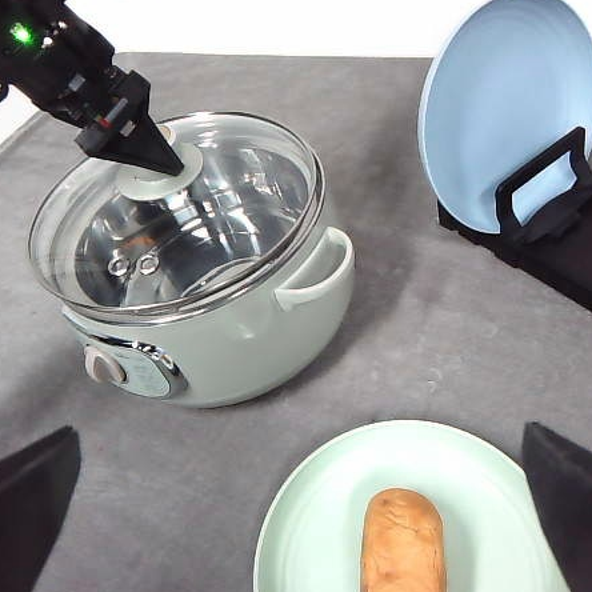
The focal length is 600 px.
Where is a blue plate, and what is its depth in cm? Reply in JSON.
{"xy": [512, 82], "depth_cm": 53.6}
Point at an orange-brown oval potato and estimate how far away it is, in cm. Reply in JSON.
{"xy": [403, 571], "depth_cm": 35.3}
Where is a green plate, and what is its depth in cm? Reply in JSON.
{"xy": [504, 578], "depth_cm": 38.4}
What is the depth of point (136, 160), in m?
0.456
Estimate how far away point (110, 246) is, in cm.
54.8
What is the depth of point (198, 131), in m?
0.564
